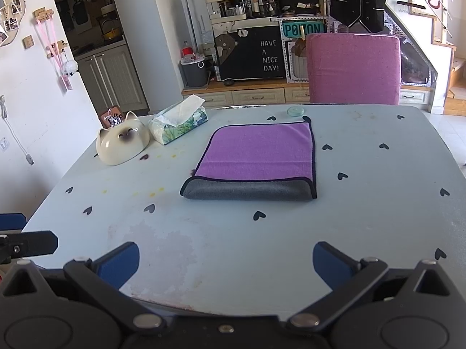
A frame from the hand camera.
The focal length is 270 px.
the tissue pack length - 17.4 cm
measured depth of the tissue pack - 80.6 cm
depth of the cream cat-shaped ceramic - 74.4 cm
